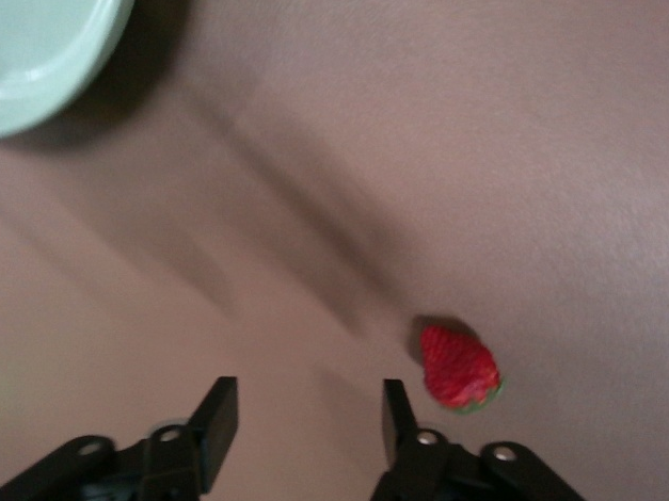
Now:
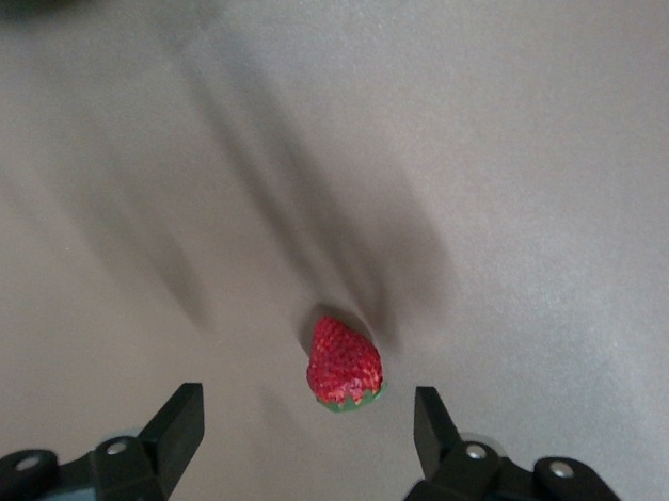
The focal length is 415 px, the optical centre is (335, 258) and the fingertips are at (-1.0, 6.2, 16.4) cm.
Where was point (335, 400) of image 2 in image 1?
[460, 404]
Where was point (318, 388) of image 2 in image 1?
[441, 396]
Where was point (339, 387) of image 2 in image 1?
[462, 392]
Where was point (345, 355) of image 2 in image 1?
[458, 360]
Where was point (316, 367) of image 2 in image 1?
[434, 377]
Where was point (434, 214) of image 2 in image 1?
[510, 205]
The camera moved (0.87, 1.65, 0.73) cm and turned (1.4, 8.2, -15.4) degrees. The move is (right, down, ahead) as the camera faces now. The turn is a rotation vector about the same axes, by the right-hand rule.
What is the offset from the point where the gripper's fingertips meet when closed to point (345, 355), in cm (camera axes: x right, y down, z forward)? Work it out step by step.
Match in image 1: (458, 360)
Lens distortion: small
Without the rotation = (458, 360) rotated by (-1.4, -8.2, 15.4) degrees = (365, 389)
Parallax in y = 389 - 355 = 34 px
Pixels from centre = 389 - 258 = 131 px
Depth = (focal length * move down - pixels from centre * move ahead) / parallax = (415 * 1.65 - 131 * 0.73) / 34 = (684.75 - 95.63) / 34 = 589.12 / 34 = 17.3 cm
Right of the camera = (x - centre x) * depth / focal length = (345 - 335) * 17.3 / 415 = 0.4 cm
Down from the camera = (y - centre y) * depth / focal length = (355 - 258) * 17.3 / 415 = 4.0 cm
From the fingertips = (right, down, depth) - fingertips = (0.4, 4.0, 17.3) - (-1.0, 6.2, 16.4) = (1.4, -2.2, 0.9) cm
Between the fingers? no
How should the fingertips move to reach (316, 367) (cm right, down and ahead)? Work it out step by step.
Match in image 1: (434, 377)
Lens distortion: small
Without the rotation = (434, 377) rotated by (-1.4, -8.2, 15.4) degrees = (338, 400)
Parallax in y = 400 - 367 = 33 px
Pixels from centre = 400 - 258 = 142 px
Depth = (focal length * move down - pixels from centre * move ahead) / parallax = (415 * 1.65 - 142 * 0.73) / 33 = (684.75 - 103.66) / 33 = 581.09 / 33 = 17.6 cm
Right of the camera = (x - centre x) * depth / focal length = (316 - 335) * 17.6 / 415 = -0.8 cm
Down from the camera = (y - centre y) * depth / focal length = (367 - 258) * 17.6 / 415 = 4.6 cm
From the fingertips = (right, down, depth) - fingertips = (-0.8, 4.6, 17.6) - (-1.0, 6.2, 16.4) = (0.2, -1.6, 1.2) cm
Between the fingers? maybe
